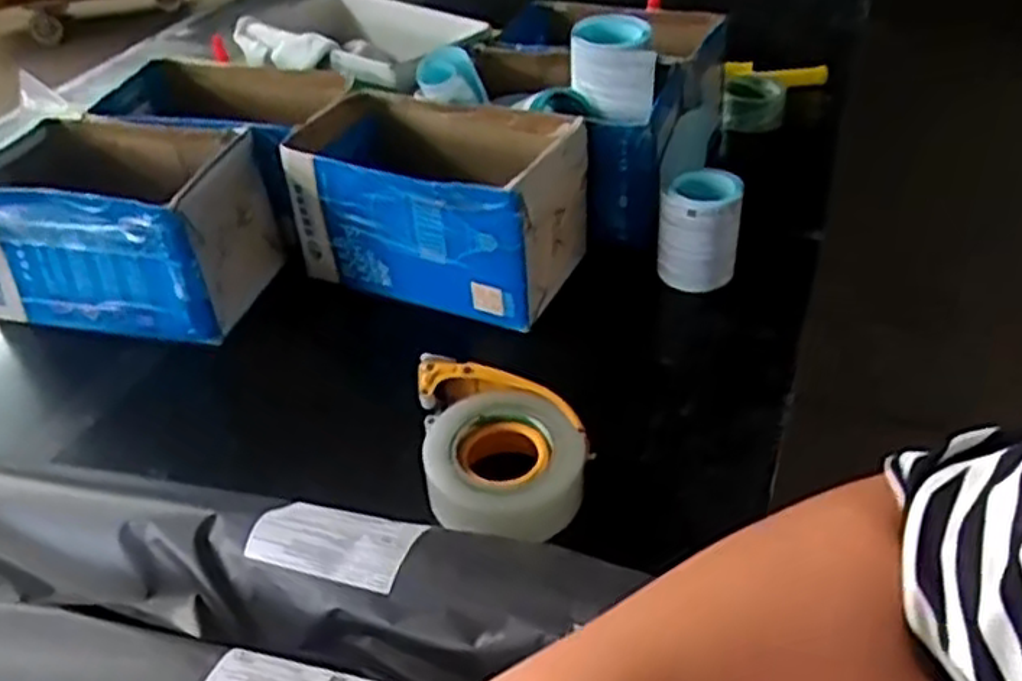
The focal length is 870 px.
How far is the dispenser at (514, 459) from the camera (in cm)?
70.2
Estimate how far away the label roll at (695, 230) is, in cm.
93.1
